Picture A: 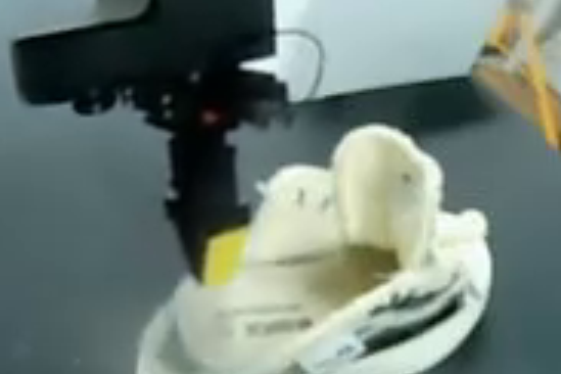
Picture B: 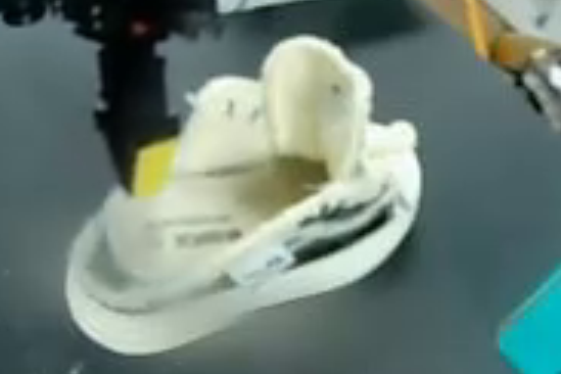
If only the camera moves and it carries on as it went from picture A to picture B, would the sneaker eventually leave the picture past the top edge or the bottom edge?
the top edge

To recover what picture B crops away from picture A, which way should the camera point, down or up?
up

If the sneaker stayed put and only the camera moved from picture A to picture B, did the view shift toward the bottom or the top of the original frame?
the bottom

